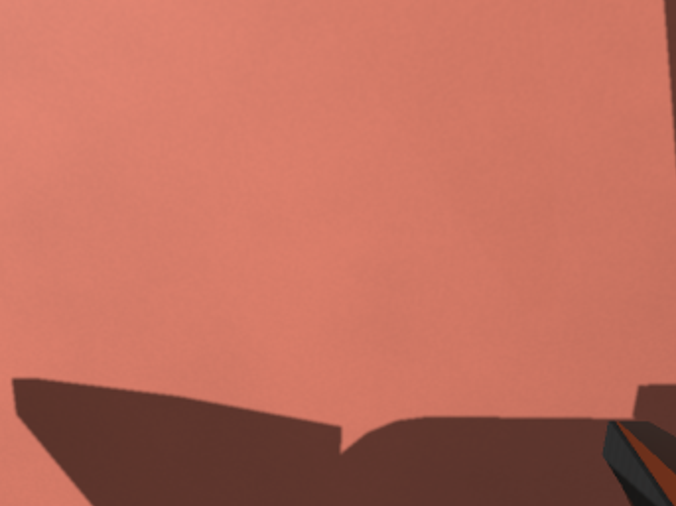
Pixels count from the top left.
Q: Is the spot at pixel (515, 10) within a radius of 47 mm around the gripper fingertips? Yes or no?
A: no
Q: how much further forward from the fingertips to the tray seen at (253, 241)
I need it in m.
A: 0.018 m
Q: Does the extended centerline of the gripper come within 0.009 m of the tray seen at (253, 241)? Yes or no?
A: no
